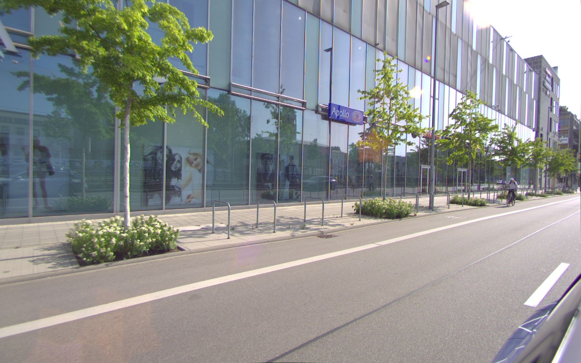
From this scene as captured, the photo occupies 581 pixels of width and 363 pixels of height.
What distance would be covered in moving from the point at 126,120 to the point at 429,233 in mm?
8235

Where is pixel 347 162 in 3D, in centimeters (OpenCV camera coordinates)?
(340, -83, 1668)

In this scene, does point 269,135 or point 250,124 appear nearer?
point 250,124

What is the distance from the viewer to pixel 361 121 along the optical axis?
55.6ft

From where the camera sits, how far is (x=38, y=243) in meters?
6.22

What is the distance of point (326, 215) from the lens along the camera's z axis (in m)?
11.5

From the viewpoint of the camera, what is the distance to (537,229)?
30.4 ft

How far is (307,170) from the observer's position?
62.9m

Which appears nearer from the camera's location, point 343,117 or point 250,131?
point 250,131

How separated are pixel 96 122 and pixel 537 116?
5865 cm

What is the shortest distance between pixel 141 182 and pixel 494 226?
21.4 m

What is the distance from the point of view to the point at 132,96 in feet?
20.4

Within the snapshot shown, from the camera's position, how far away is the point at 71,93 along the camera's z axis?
380 inches

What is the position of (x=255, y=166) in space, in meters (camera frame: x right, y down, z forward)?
(-3.97, -1.40, 38.68)

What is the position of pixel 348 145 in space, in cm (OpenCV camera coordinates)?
(340, -173, 1662)

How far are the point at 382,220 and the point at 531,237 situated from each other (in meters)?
4.23

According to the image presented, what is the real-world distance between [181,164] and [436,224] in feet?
31.4

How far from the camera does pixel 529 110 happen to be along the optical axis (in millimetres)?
42707

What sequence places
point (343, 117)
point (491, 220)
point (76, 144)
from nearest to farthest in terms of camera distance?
point (76, 144)
point (491, 220)
point (343, 117)

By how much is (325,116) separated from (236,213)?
7.50 meters

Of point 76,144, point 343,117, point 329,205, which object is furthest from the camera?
point 343,117

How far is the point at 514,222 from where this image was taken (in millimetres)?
10766

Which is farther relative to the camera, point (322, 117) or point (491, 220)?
point (322, 117)
